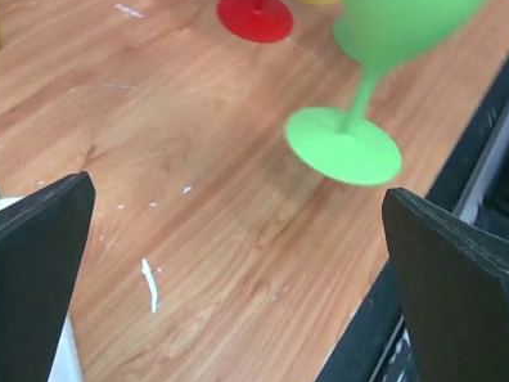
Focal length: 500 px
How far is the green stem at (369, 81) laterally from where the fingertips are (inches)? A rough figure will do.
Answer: right: 3in
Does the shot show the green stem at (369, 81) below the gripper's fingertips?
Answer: no
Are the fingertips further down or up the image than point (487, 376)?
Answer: up
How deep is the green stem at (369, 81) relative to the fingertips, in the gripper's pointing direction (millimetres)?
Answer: approx. 121mm
